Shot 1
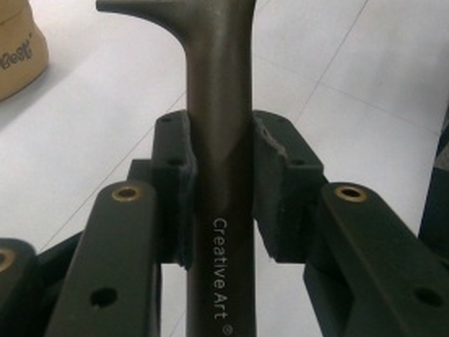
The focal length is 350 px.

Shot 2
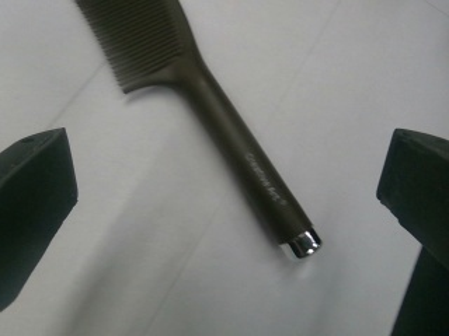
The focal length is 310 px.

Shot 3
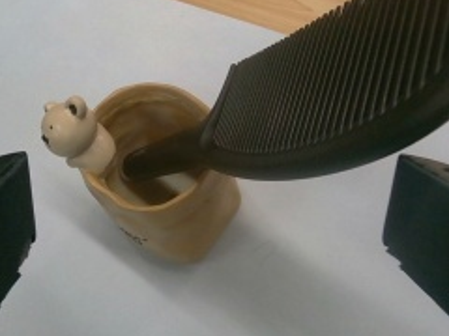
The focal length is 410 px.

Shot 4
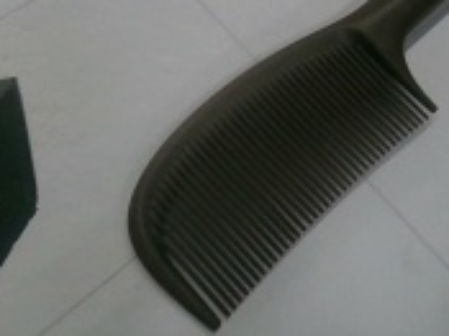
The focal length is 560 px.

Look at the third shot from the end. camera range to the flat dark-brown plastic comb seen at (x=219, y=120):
0.151 metres
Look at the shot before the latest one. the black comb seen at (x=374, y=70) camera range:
0.095 metres
